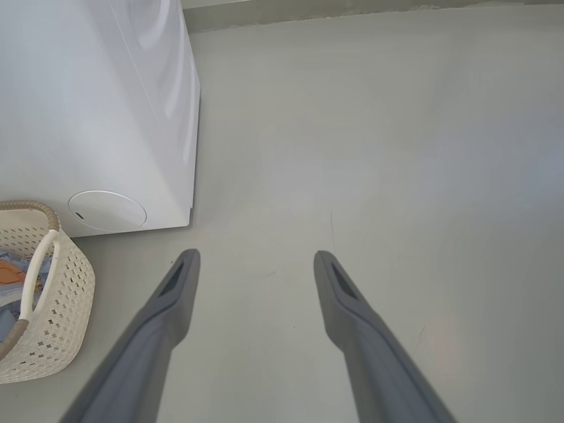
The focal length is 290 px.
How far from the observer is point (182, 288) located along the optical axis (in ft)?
0.250

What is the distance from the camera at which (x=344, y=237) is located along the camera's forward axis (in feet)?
1.507

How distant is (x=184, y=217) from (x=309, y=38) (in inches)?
25.96

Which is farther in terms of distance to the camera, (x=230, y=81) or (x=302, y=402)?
(x=230, y=81)

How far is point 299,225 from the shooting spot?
1.546 ft

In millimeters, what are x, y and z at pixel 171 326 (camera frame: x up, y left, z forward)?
(-28, 27, 69)

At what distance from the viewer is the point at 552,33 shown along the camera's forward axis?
0.804 meters

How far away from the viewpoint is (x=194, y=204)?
0.493 meters

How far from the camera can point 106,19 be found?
0.723 ft

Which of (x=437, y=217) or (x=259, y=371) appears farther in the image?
(x=437, y=217)

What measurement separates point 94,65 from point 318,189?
36.9cm

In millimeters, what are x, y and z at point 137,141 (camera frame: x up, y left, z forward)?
(74, 153, 295)

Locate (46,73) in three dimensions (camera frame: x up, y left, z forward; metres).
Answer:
(0.117, 0.199, 0.222)

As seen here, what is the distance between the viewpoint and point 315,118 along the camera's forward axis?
61.8cm

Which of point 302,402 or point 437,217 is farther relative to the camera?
point 437,217

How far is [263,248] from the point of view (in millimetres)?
447

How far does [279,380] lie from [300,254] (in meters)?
0.168

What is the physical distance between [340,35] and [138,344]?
93.5cm

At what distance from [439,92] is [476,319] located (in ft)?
1.583

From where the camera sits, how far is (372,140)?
0.579m

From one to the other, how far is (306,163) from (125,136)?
0.331 m

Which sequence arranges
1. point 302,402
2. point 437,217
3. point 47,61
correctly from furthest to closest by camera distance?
1. point 437,217
2. point 302,402
3. point 47,61

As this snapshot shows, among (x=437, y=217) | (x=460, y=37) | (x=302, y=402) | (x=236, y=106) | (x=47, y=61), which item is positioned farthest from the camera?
(x=460, y=37)
